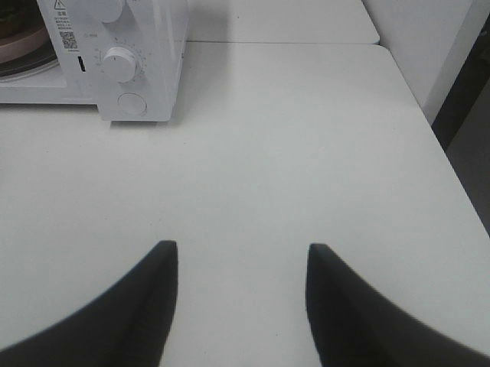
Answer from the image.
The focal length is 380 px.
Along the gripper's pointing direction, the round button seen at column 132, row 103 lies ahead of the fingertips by 38.3 centimeters.
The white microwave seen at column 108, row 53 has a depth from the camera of 42.5 centimeters.
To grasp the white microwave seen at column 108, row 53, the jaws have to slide left.
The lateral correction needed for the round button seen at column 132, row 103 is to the left.
